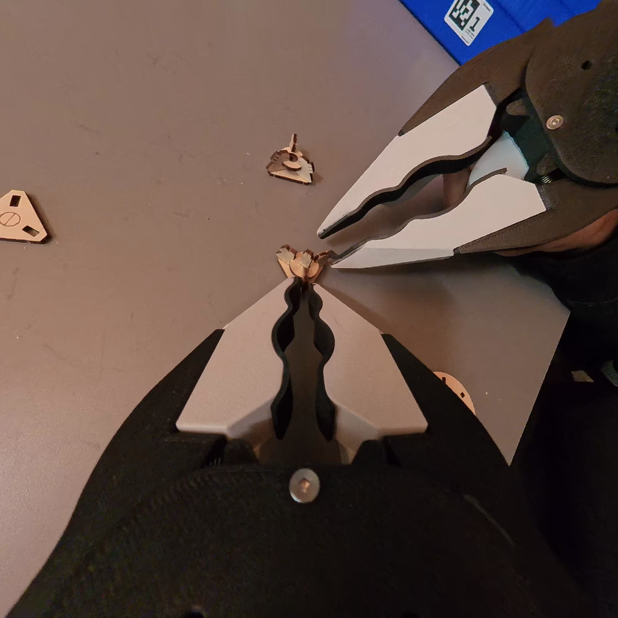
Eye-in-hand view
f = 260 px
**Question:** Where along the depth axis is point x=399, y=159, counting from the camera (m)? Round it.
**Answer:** Around 0.13 m.

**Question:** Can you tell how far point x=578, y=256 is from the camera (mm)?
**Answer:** I'd say 189 mm.

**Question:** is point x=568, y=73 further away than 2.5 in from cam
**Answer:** yep

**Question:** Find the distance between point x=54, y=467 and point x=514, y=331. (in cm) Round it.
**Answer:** Somewhere around 29 cm.

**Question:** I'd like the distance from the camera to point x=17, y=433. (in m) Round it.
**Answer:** 0.11 m from the camera.

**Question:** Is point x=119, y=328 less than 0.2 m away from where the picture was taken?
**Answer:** yep

